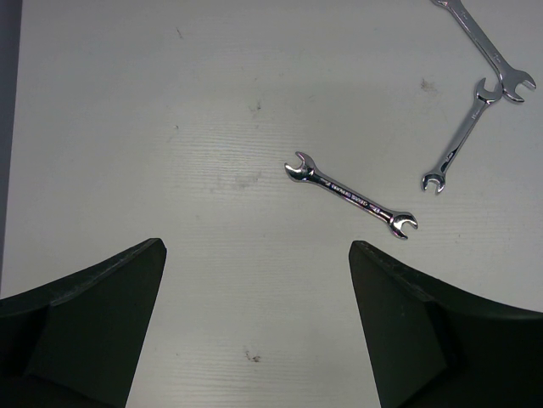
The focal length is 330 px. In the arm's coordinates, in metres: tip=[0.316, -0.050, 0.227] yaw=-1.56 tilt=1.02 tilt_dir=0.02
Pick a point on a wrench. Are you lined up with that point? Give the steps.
Wrench: pixel (308, 173)
Spot straight below the gripper: (263, 252)
Offset right in the picture ≈ 0.048 m
Offset up in the picture ≈ 0.085 m
Picture right, in the arm's axes = (cos(yaw), sin(yaw)) = (cos(-1.56), sin(-1.56)) = (0.011, -1.000)
Picture up, in the arm's axes = (-sin(yaw), cos(yaw)) = (1.000, 0.011)
Move = offset right * picture right + offset up * picture up = 0.048 * (0.011, -1.000) + 0.085 * (1.000, 0.011) = (0.086, -0.047) m
Goal = tip + move = (0.316, -0.050) + (0.086, -0.047) = (0.402, -0.097) m
Length of the move = sqrt(0.086^2 + (-0.047)^2) = 0.098 m
Lined up (within 0.02 m)? 0.098 >= 0.02, so no
